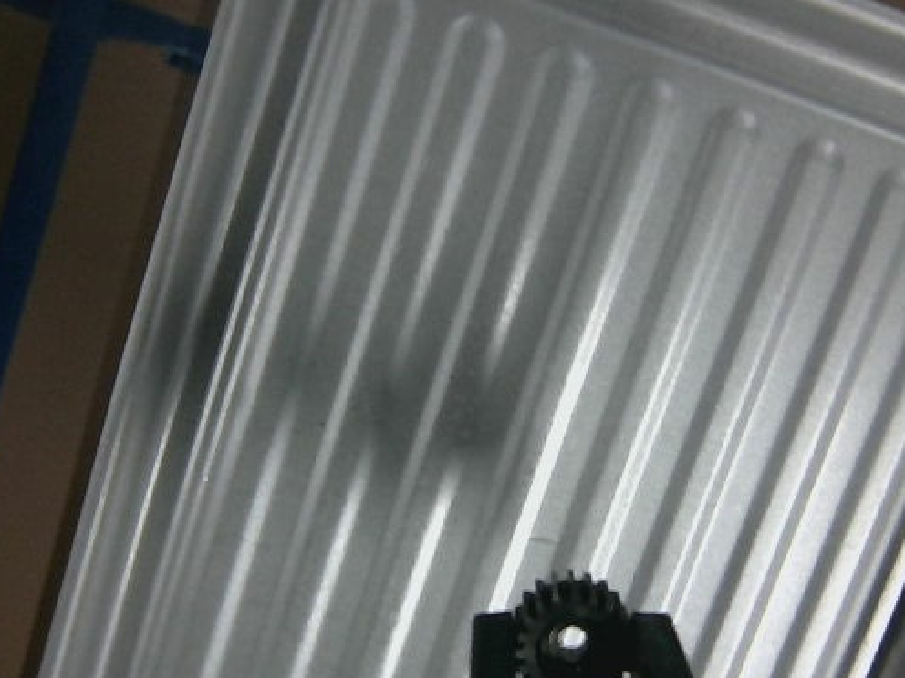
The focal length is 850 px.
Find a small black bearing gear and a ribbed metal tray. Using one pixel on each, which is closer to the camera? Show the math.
Small black bearing gear: pixel (572, 620), depth ≈ 14.6 cm
Ribbed metal tray: pixel (628, 256), depth ≈ 19.2 cm
Depths: 14.6 < 19.2
Answer: small black bearing gear
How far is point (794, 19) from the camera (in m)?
0.18
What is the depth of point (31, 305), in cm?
18.9
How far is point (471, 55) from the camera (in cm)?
18.4
